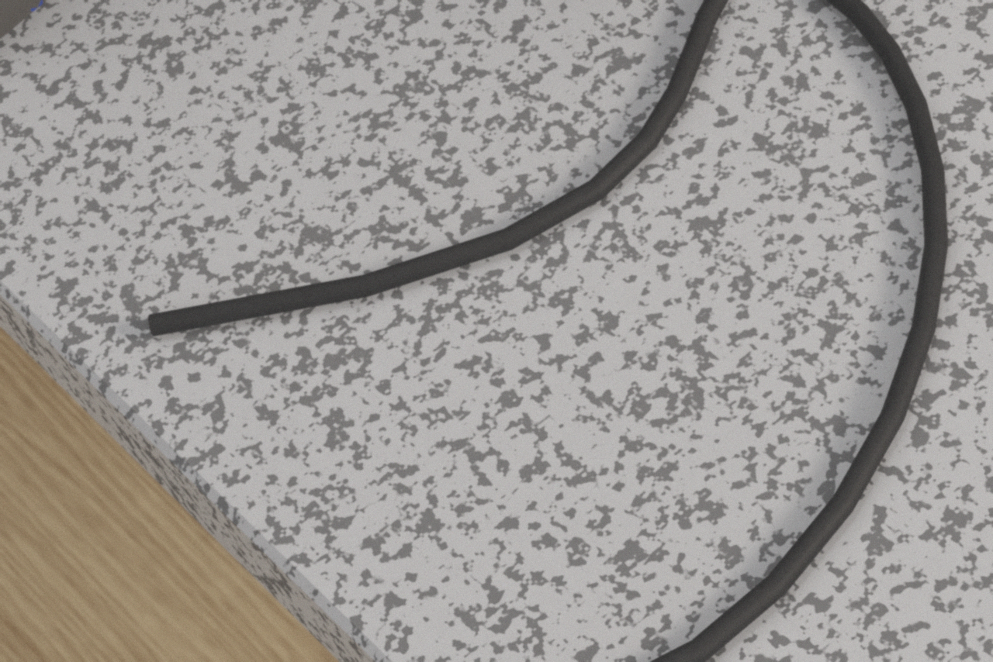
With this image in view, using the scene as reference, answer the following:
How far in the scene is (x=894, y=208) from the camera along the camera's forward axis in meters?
0.691

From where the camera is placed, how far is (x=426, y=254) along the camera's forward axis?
0.704 meters

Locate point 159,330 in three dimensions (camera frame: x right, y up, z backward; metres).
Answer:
(-0.075, 0.000, -0.709)

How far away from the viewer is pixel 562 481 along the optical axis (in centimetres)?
66.5

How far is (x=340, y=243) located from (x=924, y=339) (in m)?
0.138

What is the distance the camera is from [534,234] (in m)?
0.704

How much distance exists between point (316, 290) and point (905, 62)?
0.141m

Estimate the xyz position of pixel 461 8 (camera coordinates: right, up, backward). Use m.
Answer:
(-0.008, 0.077, -0.756)

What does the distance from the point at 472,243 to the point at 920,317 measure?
0.337 feet

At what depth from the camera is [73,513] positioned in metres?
1.686

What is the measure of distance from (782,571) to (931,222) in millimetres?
93

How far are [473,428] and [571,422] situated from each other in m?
0.021

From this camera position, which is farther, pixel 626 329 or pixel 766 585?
pixel 626 329

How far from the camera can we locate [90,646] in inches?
64.18

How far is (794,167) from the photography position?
0.704 metres

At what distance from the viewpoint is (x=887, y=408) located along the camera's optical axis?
65.3 cm

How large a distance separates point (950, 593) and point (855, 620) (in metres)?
0.020

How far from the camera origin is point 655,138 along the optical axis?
0.713 m

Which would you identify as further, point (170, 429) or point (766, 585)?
point (170, 429)

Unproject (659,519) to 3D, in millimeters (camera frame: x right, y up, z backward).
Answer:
(33, -39, -654)
